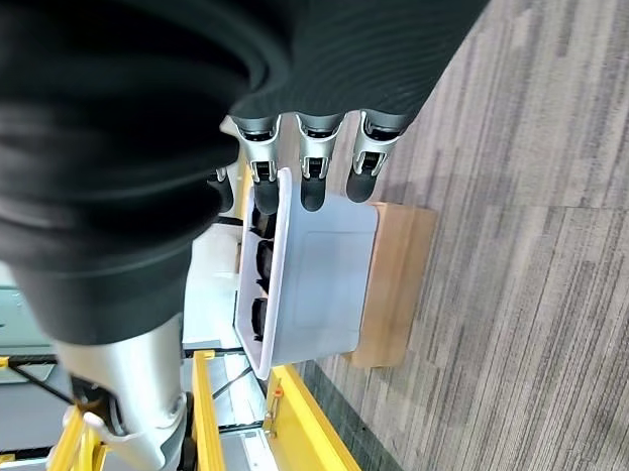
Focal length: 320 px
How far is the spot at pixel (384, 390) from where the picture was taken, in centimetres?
97.1
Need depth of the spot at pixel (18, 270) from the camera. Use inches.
2.0
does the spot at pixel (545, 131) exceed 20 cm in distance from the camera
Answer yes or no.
yes
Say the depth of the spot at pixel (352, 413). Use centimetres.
113.3
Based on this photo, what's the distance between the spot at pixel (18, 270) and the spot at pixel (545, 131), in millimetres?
726
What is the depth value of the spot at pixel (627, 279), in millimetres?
465
